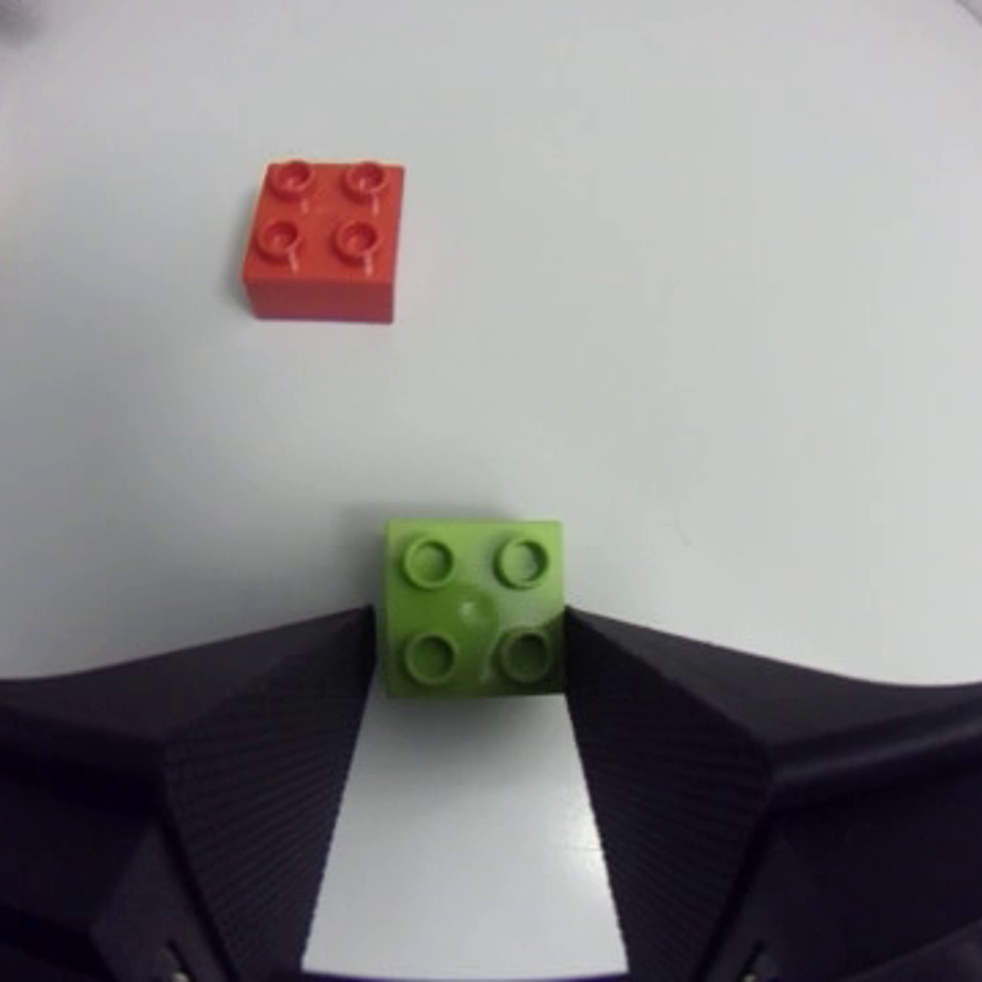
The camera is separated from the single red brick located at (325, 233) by 118mm.
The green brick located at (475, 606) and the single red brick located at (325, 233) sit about 78mm from each other.
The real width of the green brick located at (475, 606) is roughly 30mm.
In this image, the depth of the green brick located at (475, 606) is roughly 99mm.
